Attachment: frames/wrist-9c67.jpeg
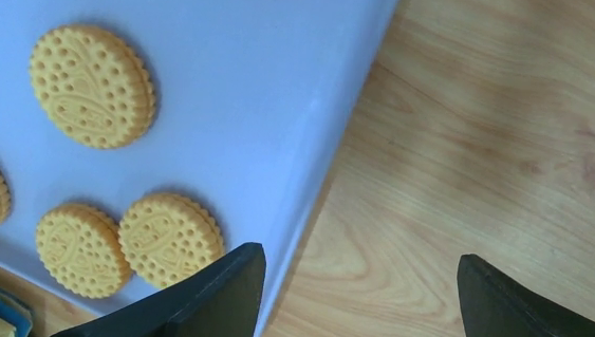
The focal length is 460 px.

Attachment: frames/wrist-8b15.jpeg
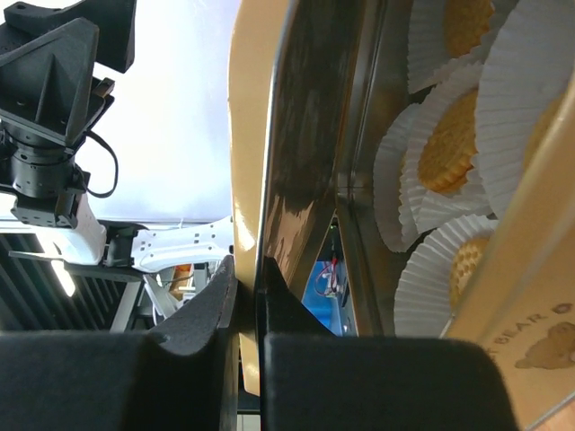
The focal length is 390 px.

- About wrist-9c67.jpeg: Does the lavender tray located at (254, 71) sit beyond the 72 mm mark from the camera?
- Yes.
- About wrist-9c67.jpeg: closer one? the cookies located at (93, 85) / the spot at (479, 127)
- The spot at (479, 127).
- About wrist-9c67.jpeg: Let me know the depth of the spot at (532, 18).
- 136 mm.
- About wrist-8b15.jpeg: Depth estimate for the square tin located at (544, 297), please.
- 93 mm.
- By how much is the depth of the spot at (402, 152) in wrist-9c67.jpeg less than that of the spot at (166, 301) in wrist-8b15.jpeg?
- 551 mm.
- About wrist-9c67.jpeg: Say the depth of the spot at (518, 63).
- 141 mm.
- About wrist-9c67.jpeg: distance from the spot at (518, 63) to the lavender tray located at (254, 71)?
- 93 mm.
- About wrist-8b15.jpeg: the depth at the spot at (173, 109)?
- 770 mm.
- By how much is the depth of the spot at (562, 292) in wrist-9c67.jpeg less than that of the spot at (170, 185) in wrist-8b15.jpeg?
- 737 mm.
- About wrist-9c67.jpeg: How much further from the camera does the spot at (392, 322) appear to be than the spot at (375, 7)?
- 41 mm.
